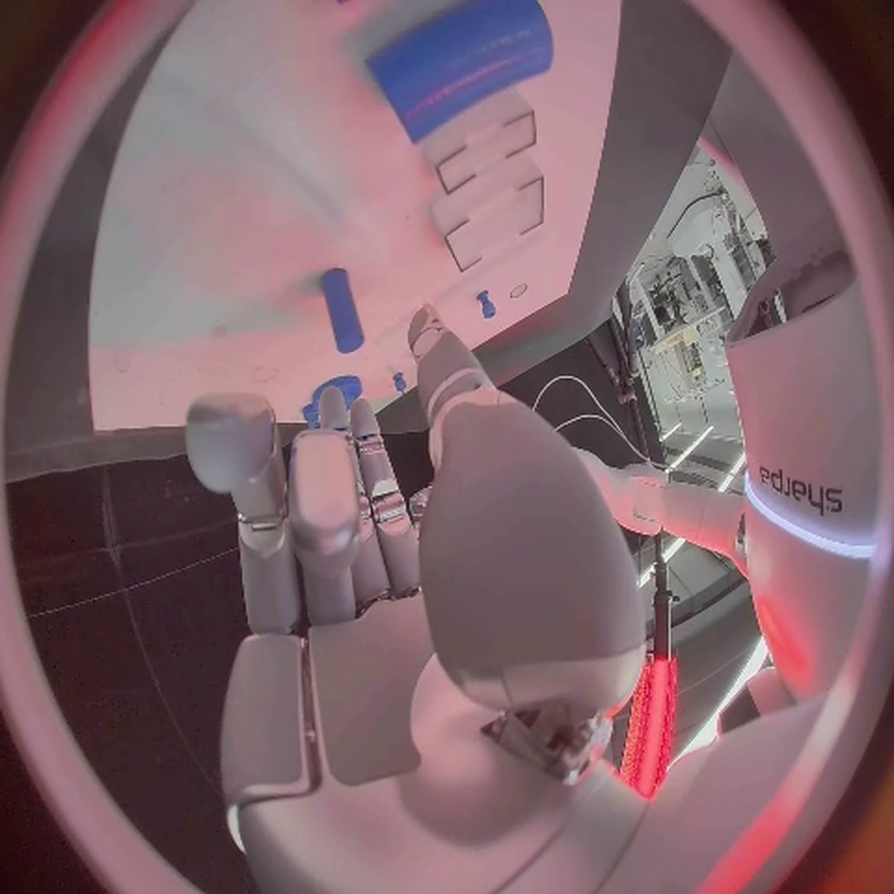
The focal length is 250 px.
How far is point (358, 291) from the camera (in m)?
0.17
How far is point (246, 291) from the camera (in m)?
0.11
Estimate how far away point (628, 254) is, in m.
0.26
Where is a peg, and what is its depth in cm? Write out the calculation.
Pixel: (341, 308)
Edge pixels: (331, 268), (352, 351)
Span in the image = √((352 − 331)² + (351 − 268)²) = 86 px
True span ≈ 4.6 cm
Distance from the camera = focal length × true span / span in the image = 250 × 4.6 / 86 = 13.4 cm
